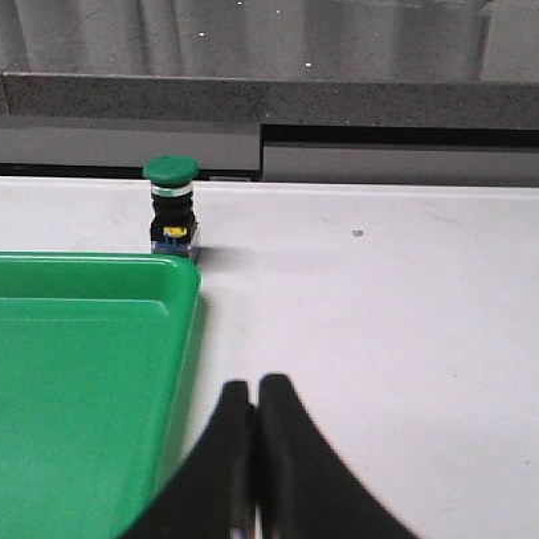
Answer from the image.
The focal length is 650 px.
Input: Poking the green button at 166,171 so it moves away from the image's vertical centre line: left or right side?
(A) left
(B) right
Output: B
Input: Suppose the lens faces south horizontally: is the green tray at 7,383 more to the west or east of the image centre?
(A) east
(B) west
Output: A
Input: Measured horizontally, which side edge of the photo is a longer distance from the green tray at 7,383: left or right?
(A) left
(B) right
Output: B
